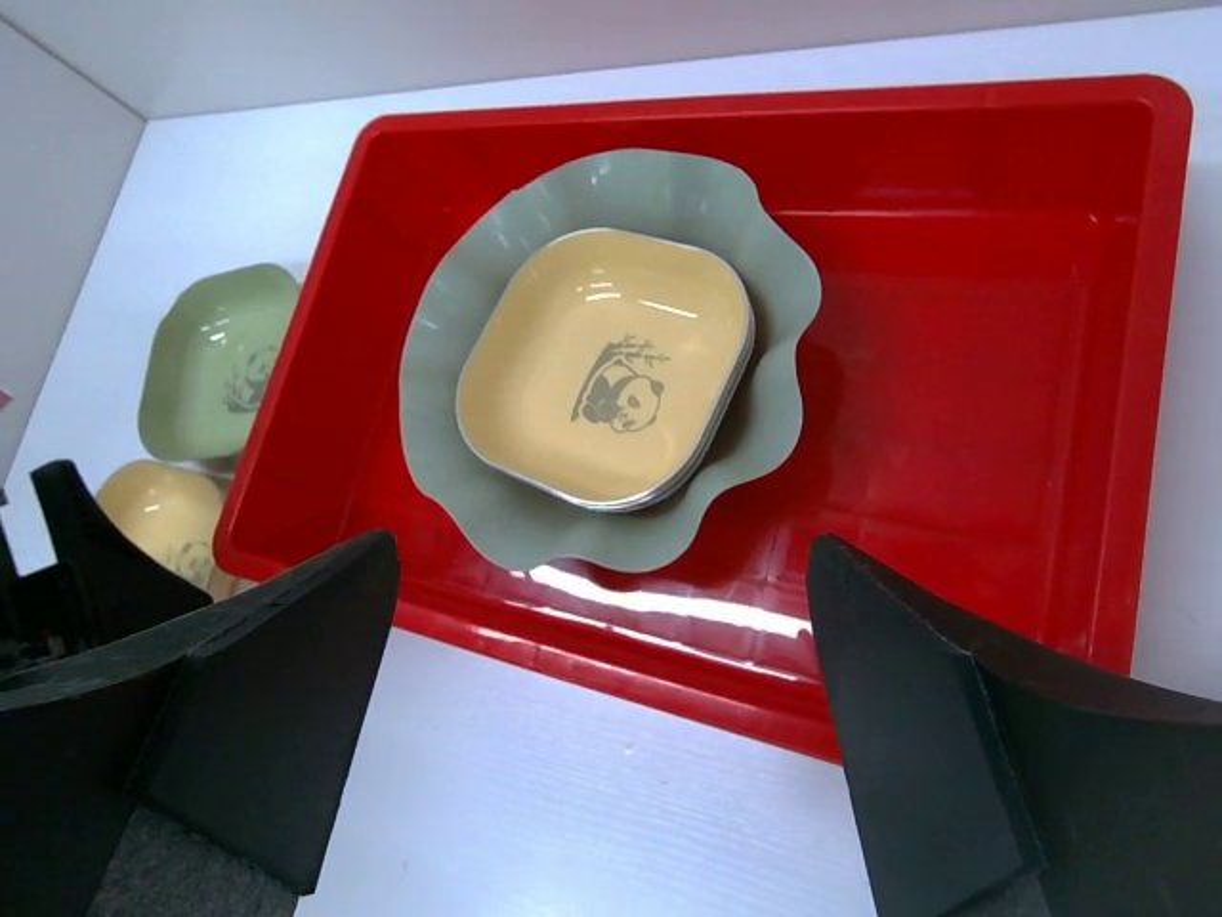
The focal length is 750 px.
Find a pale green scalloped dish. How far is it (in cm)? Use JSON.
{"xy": [611, 193], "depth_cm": 40.1}
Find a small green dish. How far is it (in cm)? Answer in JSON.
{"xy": [220, 363], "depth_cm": 56.5}
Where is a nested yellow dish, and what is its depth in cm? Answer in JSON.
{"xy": [602, 363], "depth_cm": 40.6}
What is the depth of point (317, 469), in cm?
45.5
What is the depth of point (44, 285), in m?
0.651
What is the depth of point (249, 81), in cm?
61.7
